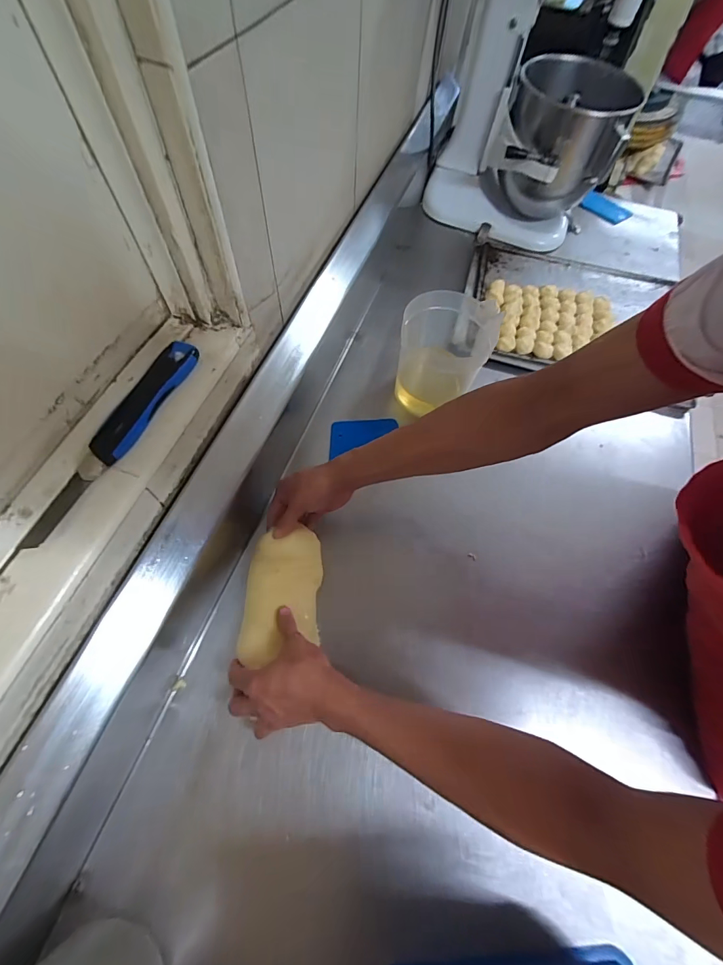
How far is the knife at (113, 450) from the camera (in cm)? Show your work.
Edge pixels: (188, 343), (26, 549)
Physical span parallel to the image plane: about 24.9 cm
Span in the image = sqrt((188 - 26)^2 + (549 - 343)^2) = 262 px
Focal length: about 380 px
Depth = focal length * physical span / span in the image = 380 * 24.9 / 262 = 36.1 cm
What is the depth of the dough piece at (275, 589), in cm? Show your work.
Edge pixels: (269, 531), (262, 667)
Physical span parallel to the image plane: about 16.8 cm
Span in the image = sqrt((269 - 262)^2 + (667 - 531)^2) = 136 px
Depth = focal length * physical span / span in the image = 380 * 16.8 / 136 = 46.9 cm
